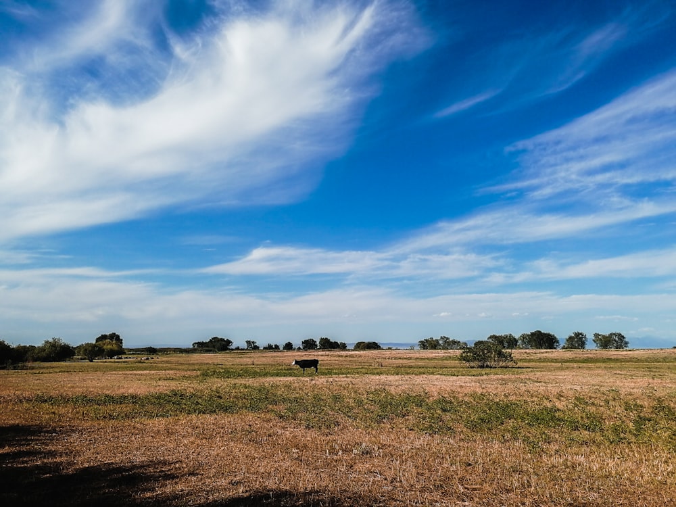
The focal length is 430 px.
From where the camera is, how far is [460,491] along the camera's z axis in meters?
11.4

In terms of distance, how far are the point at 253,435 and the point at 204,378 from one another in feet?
103

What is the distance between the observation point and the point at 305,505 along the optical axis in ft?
33.8

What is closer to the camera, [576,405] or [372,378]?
[576,405]

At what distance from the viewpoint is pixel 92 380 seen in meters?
44.5

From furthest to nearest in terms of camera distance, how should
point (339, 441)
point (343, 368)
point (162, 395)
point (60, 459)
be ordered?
point (343, 368)
point (162, 395)
point (339, 441)
point (60, 459)

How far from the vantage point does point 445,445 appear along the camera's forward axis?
53.3 ft

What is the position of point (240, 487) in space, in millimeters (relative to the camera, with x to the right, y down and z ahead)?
(-2640, 6356, 11570)

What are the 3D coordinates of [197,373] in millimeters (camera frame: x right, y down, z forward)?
(-19115, 16351, 57938)

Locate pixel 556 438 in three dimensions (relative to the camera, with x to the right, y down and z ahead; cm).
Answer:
(911, 773, 1777)

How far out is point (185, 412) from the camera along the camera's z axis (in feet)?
79.0

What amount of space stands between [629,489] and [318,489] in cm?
847

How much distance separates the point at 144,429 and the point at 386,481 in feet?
40.9

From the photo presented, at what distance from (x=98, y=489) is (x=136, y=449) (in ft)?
14.6

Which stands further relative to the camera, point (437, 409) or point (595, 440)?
point (437, 409)

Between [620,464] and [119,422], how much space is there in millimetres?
21191

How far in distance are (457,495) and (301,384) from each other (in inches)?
1144

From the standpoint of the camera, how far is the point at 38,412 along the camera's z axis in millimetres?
23922

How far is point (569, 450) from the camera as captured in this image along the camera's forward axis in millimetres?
15781

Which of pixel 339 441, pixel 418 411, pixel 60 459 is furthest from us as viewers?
pixel 418 411

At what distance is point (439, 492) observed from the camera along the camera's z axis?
11359mm

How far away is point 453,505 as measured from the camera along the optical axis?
10.4 metres
